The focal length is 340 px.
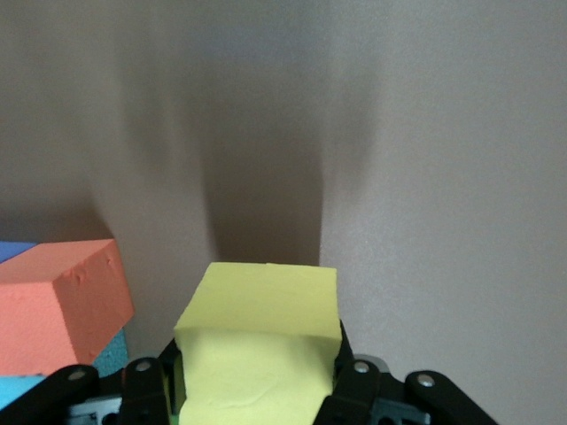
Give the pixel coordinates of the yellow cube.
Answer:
(259,341)

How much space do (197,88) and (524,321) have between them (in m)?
0.252

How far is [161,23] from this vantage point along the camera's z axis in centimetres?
19.1

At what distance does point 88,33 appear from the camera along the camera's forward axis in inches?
7.73

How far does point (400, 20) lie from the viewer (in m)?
0.178

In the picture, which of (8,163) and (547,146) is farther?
(8,163)

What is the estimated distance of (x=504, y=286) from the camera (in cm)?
21.5

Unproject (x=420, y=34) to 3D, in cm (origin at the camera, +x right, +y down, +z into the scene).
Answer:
(7.1, -9.6, 17.9)

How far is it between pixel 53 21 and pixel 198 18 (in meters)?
0.086

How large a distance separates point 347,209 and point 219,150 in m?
0.086

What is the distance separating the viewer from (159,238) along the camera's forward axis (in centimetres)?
23.1

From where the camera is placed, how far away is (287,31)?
186 mm

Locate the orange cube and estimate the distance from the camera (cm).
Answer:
(58, 301), 18.1 cm

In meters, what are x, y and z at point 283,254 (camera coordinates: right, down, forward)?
(-0.002, 0.025, 0.225)

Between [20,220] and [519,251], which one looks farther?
[20,220]

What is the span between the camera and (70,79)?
20.5 centimetres

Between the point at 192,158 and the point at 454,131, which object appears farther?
the point at 192,158

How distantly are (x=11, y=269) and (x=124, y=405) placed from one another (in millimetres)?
165

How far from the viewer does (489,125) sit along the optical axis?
0.189 meters
